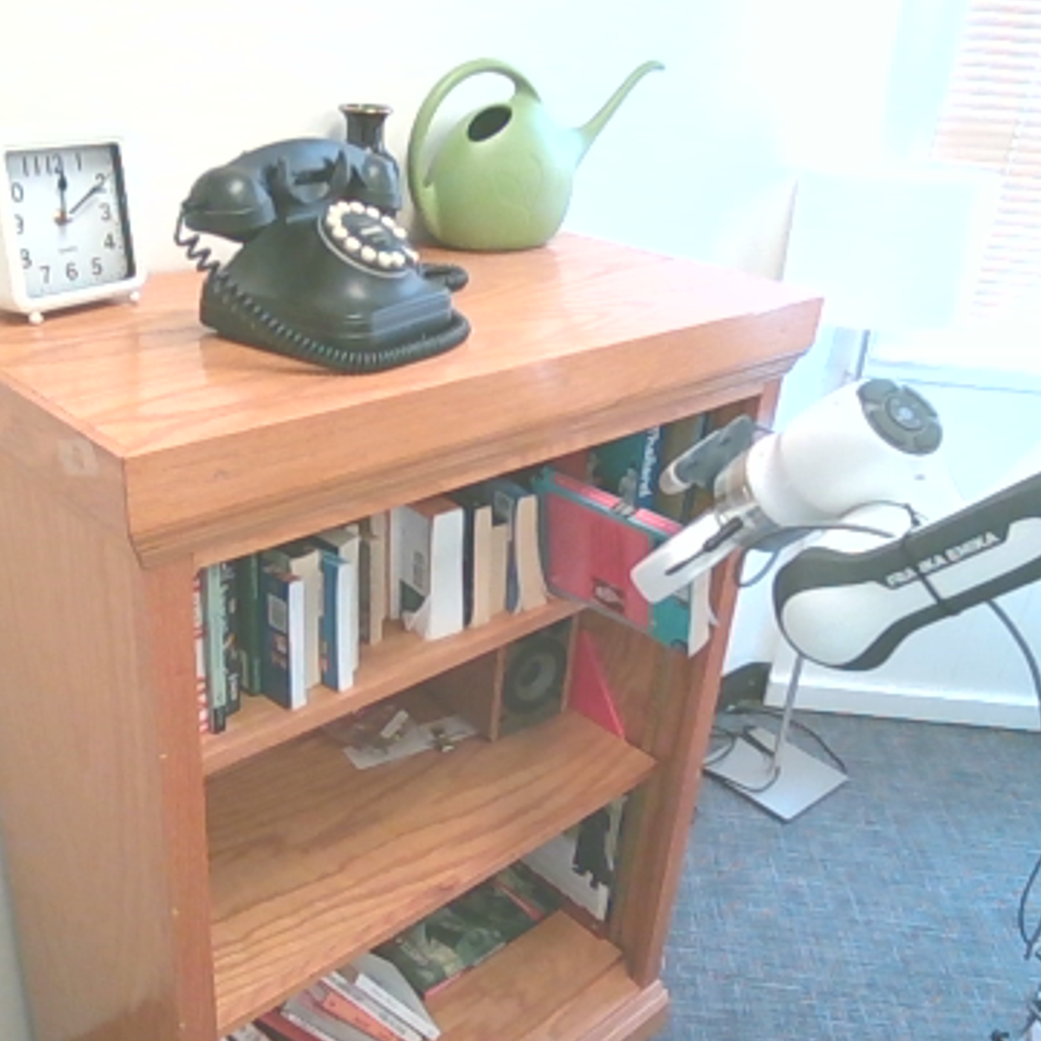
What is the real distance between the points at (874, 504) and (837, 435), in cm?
7.3
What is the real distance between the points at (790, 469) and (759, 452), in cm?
5.0
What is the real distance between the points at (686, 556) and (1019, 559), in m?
0.261
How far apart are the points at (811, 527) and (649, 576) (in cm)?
13.7
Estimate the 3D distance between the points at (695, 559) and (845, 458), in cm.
15.4
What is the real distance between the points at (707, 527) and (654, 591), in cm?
7.0
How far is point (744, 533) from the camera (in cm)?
95.2
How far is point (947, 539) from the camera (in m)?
0.754
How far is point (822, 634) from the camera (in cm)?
84.0
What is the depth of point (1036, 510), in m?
0.705
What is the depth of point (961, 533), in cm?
74.5
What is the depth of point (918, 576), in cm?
77.5
